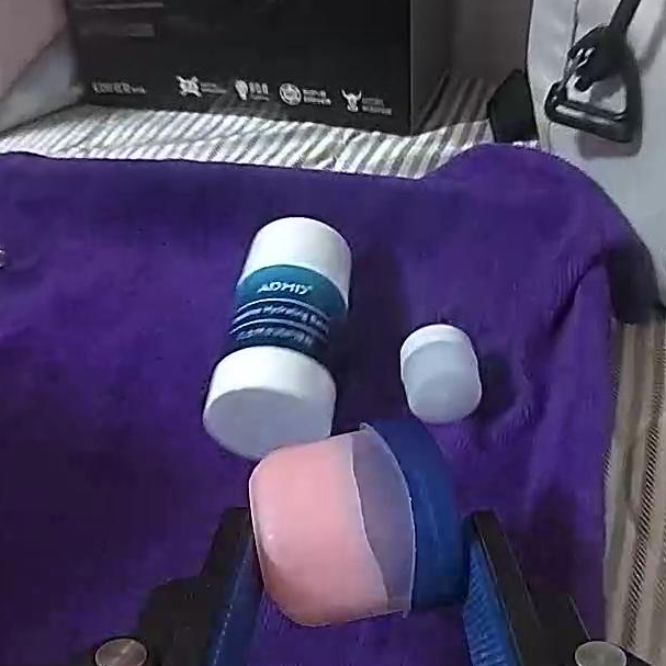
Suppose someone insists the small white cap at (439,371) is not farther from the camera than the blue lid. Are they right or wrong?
wrong
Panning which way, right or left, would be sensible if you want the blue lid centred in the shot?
right
